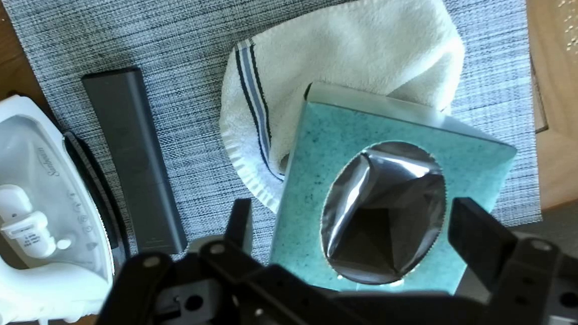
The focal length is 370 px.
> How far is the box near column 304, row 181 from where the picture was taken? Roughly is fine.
about 0.20 m
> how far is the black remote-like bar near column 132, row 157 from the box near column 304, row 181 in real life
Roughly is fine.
about 0.20 m
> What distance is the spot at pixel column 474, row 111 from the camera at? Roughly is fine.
about 0.34 m
